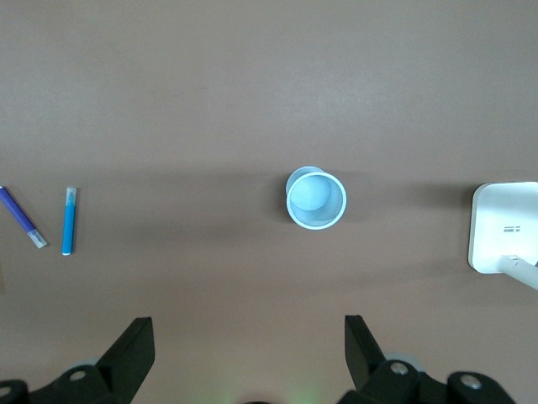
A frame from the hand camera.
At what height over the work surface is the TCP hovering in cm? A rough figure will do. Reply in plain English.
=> I'd estimate 43 centimetres.
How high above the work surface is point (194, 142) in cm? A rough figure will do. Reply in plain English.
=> Its height is 0 centimetres.
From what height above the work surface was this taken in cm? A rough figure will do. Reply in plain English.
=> The camera is at 58 centimetres.
